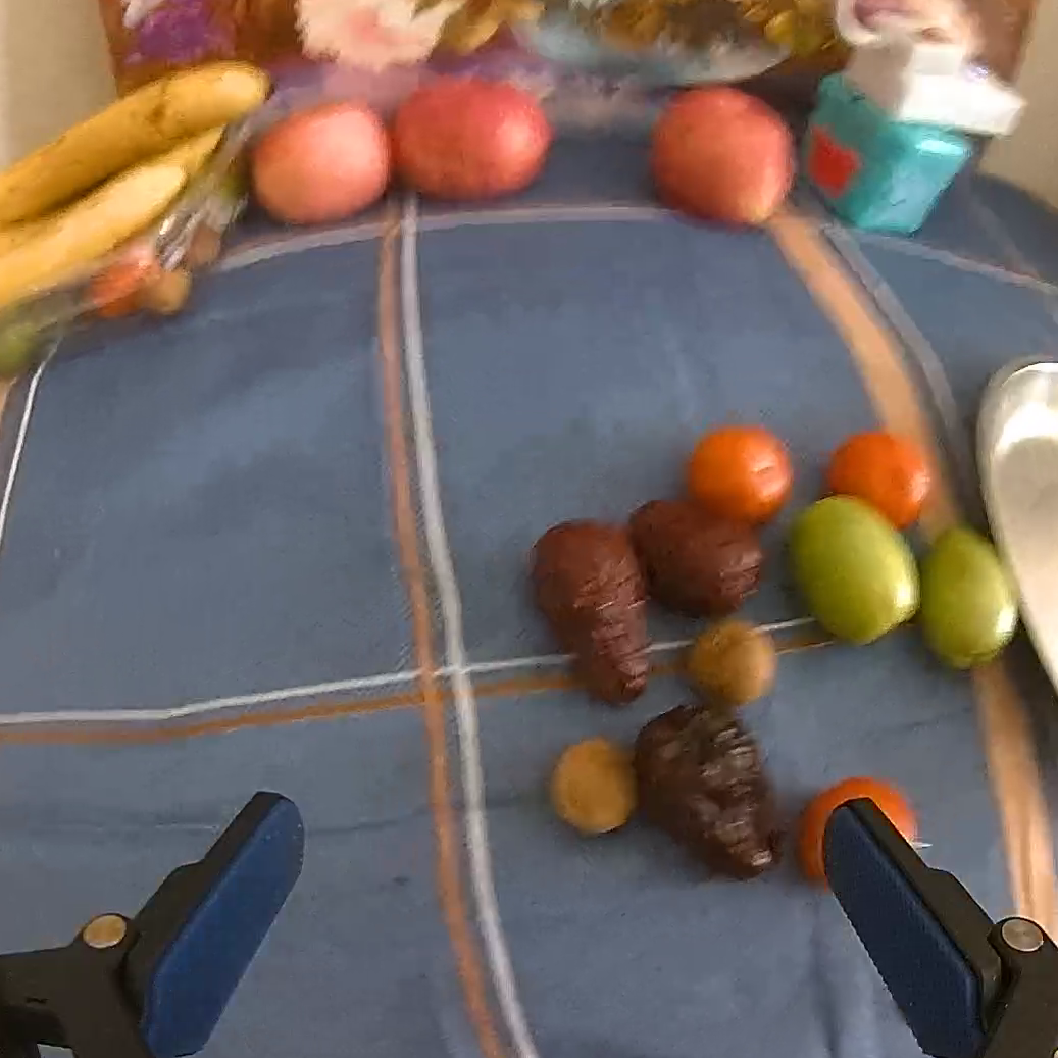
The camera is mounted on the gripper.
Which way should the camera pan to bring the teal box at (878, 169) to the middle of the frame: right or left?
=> right
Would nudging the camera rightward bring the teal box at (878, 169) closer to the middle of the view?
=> yes
